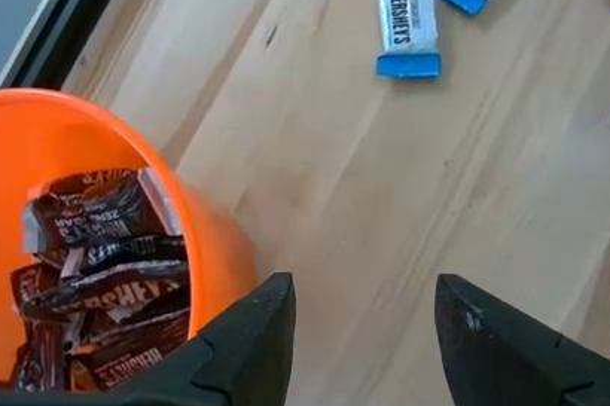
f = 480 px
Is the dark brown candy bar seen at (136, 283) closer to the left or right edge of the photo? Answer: left
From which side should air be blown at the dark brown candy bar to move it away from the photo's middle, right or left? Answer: right
